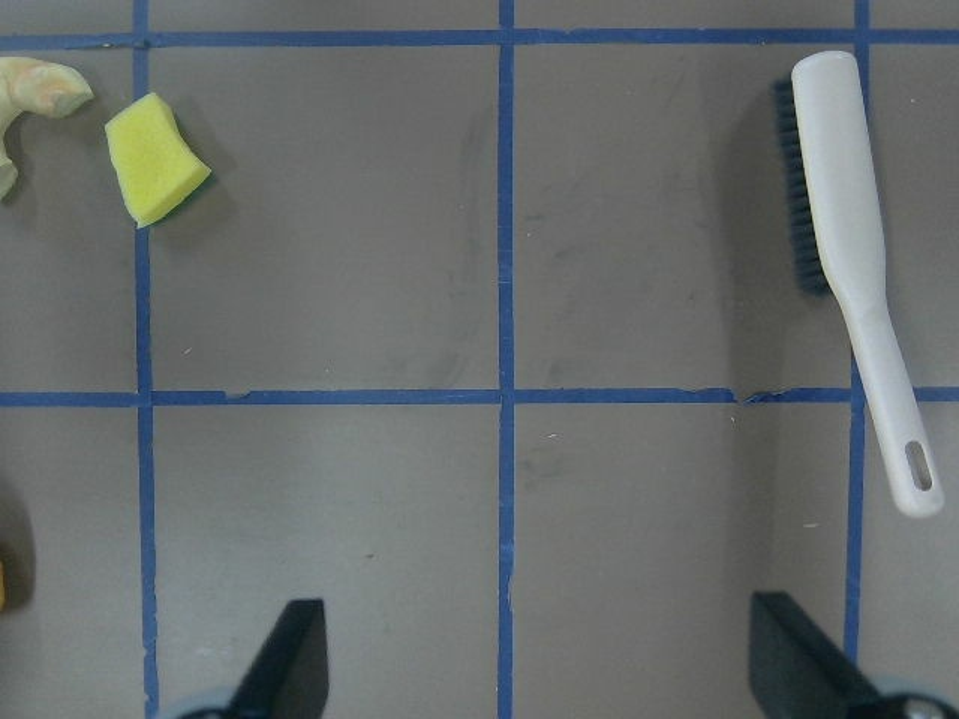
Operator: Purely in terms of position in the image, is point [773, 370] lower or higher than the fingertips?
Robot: Higher
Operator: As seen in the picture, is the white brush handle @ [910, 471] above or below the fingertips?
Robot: Above
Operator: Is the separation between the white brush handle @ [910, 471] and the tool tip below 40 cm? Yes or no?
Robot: Yes
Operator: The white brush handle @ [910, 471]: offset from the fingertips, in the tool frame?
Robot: Right: 22.6 cm, then down: 2.5 cm, then forward: 22.4 cm
